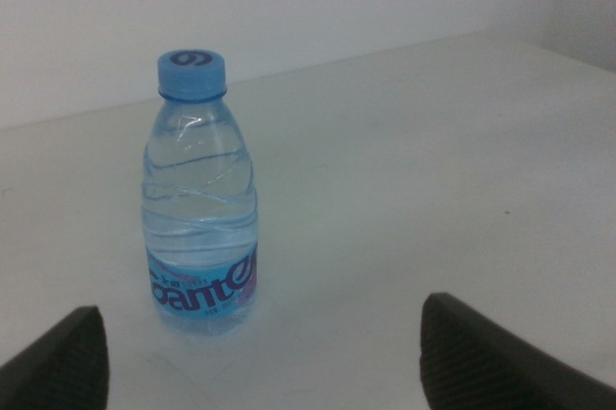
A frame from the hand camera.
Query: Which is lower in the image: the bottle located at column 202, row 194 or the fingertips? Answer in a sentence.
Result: The fingertips are lower in the image.
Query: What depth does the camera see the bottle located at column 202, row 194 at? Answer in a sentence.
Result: The bottle located at column 202, row 194 sits about 0.256 m away.
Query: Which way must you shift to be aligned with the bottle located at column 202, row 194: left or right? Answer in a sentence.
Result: It's left for the bottle located at column 202, row 194.
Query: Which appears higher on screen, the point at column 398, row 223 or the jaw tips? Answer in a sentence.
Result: The point at column 398, row 223 is higher in the photo.
